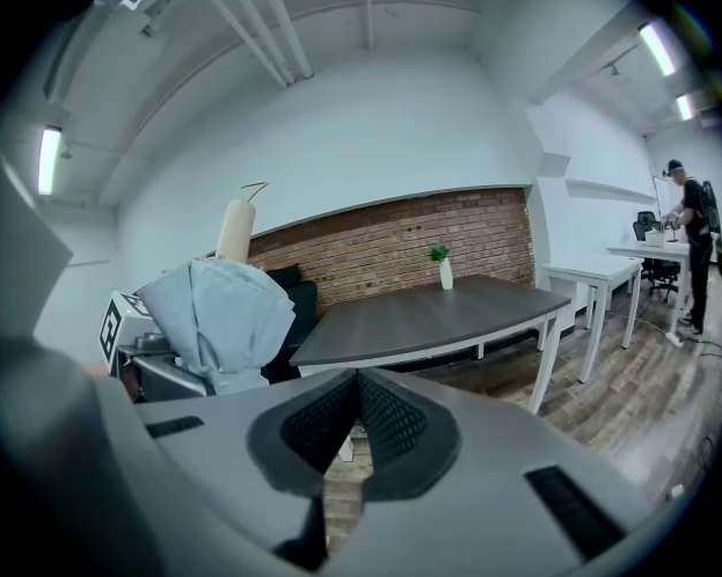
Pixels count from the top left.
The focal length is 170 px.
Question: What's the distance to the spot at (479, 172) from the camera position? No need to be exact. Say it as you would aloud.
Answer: One hundred one centimetres.

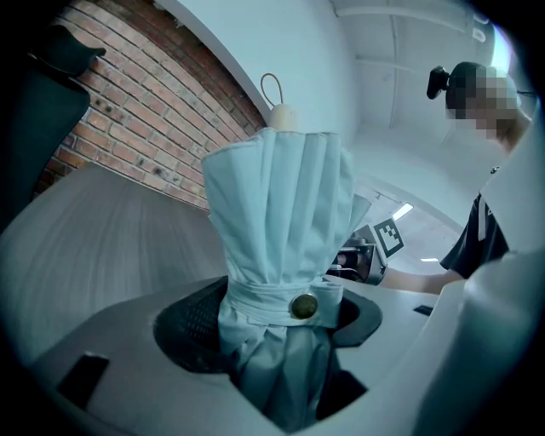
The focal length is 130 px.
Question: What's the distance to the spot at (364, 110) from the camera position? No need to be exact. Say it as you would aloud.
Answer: One hundred forty centimetres.

